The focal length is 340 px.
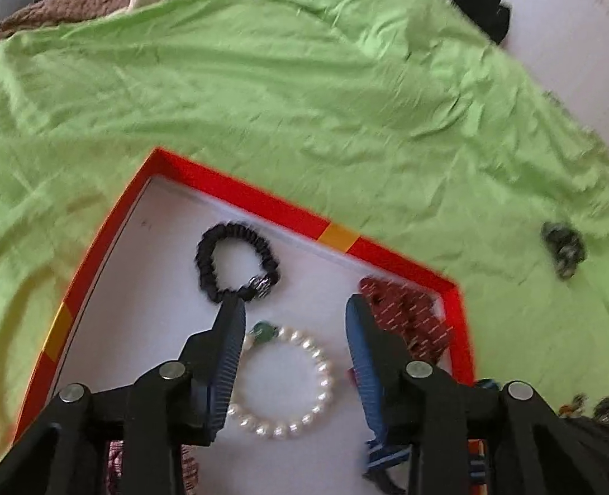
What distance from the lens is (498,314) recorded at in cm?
32.7

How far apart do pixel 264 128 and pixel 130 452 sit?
29.4 cm

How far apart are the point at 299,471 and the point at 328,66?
15.96 inches

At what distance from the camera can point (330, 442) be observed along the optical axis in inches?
6.95

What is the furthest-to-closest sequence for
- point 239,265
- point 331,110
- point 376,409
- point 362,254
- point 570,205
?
point 570,205
point 331,110
point 362,254
point 239,265
point 376,409

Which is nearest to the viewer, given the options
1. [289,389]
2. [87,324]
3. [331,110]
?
[87,324]

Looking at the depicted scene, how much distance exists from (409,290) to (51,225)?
24.0cm

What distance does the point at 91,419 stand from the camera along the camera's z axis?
65 mm

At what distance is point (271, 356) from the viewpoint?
7.45 inches

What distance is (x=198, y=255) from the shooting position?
19.5 cm

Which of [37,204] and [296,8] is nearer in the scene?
[37,204]

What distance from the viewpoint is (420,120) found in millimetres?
445

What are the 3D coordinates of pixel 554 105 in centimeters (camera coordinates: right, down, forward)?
(46.5, -24.7, 46.8)

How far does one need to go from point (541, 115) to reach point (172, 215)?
1.944ft

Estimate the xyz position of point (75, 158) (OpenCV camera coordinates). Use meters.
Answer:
(-0.151, -0.055, 0.185)

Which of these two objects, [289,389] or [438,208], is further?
[438,208]

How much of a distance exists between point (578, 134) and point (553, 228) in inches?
7.93

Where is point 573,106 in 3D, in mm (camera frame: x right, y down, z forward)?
(723, -352, 646)

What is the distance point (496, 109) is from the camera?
45.7 centimetres

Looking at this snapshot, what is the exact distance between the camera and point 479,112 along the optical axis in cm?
46.1

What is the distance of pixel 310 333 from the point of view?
210 millimetres

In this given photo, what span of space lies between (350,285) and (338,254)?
0.025 m

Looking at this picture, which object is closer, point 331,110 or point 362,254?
point 362,254
